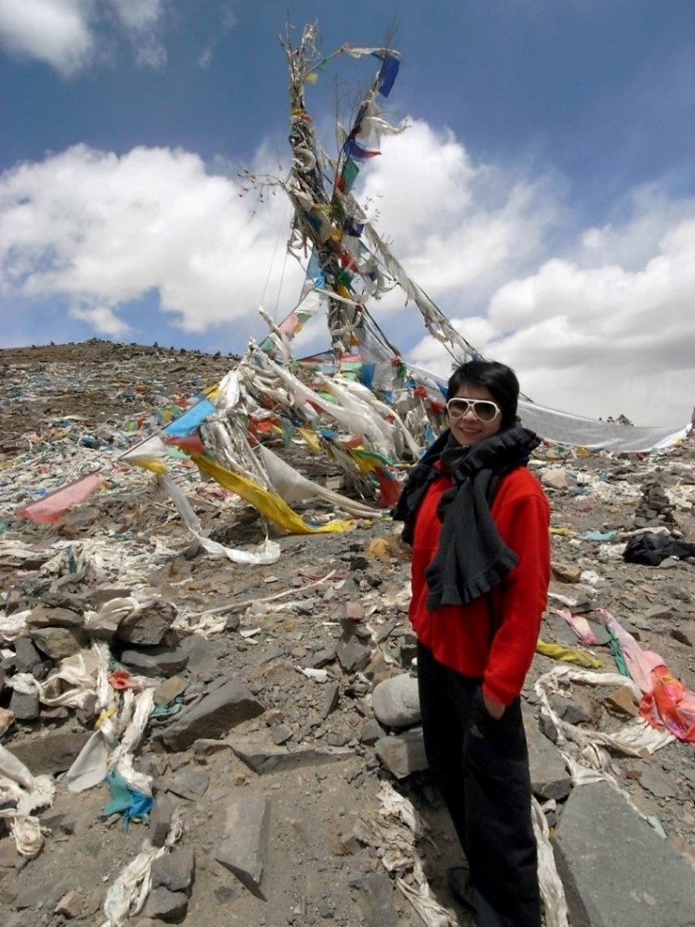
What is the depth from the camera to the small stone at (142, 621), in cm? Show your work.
Edge pixels: (115, 637), (176, 610)
Actual size across the line of sight ≈ 39.3 cm
Size in pixels = √((176 − 115)² + (637 − 610)²) = 67 px
Focal length ≈ 560 px
Depth = focal length × actual size / size in pixels = 560 × 39.3 / 67 = 328.5 cm
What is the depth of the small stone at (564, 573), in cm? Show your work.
Edge pixels: (551, 570), (581, 575)
Actual size across the line of sight ≈ 24.4 cm
Size in pixels = √((581 − 551)² + (575 − 570)²) = 30 px
Depth = focal length × actual size / size in pixels = 560 × 24.4 / 30 = 455.5 cm
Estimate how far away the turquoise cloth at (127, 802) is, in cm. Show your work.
Edge pixels: (106, 782), (153, 802)
Actual size across the line of sight ≈ 21.9 cm
Size in pixels = √((153 − 106)² + (802 − 782)²) = 51 px
Depth = focal length × actual size / size in pixels = 560 × 21.9 / 51 = 240.5 cm
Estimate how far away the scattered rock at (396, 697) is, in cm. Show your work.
Edge pixels: (397, 675), (397, 728)
Actual size across the line of sight ≈ 26.1 cm
Size in pixels = 728 − 675 = 53 px
Depth = focal length × actual size / size in pixels = 560 × 26.1 / 53 = 275.8 cm
